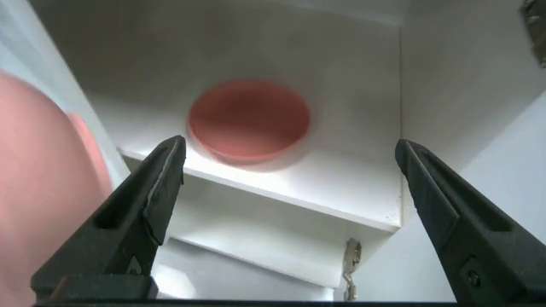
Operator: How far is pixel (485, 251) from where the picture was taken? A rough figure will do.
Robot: Roughly 7 cm
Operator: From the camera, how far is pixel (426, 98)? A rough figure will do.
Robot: Roughly 37 cm
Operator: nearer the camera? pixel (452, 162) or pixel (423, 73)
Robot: Pixel (452, 162)
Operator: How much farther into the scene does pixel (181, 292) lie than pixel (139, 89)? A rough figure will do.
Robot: Roughly 17 cm
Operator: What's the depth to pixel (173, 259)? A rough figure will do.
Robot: Roughly 69 cm
